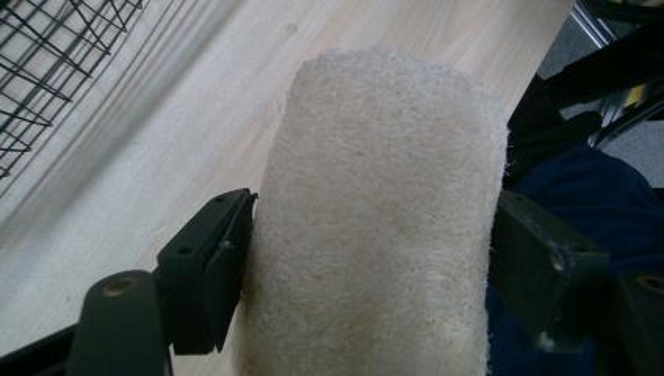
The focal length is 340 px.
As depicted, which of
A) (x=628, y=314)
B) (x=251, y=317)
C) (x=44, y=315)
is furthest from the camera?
(x=44, y=315)

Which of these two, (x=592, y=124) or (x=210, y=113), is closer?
(x=210, y=113)

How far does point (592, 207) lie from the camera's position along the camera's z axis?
29.3 cm

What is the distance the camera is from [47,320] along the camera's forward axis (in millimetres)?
156

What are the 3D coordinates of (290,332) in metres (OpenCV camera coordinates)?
(-0.009, 0.032, 0.075)

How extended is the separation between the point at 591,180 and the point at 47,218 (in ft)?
1.28

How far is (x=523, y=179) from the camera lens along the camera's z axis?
0.29 m

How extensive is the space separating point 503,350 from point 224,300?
0.26 meters

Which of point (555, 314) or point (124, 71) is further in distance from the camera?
point (124, 71)

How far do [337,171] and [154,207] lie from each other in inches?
5.14

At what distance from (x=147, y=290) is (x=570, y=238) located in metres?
0.08

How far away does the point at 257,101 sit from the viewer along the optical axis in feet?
0.60

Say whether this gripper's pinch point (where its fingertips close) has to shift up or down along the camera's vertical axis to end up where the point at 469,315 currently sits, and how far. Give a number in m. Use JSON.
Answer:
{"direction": "down", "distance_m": 0.020}

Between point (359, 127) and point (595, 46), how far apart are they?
1.41 metres

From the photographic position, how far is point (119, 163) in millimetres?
163

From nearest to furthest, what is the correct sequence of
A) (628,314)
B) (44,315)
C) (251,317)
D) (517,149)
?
(628,314)
(251,317)
(44,315)
(517,149)

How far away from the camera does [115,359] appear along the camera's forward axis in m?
0.05

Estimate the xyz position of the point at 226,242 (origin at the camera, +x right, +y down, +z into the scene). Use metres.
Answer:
(-0.024, 0.012, 0.076)

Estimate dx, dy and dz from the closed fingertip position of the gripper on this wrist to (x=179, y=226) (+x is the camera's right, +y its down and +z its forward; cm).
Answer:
(-8.8, 1.2, 5.9)

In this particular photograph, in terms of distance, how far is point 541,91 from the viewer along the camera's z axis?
0.32 metres

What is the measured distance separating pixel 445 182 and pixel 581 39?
1358mm

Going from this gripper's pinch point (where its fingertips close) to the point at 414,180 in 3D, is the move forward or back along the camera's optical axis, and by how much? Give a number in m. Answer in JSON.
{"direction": "back", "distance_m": 0.039}

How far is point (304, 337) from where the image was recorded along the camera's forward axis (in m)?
0.07

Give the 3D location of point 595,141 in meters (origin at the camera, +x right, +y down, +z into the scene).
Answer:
(0.905, -0.160, 1.157)

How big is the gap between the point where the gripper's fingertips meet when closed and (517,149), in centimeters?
24.3

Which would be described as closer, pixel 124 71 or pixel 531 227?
pixel 531 227

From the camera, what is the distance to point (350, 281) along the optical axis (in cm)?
7.4
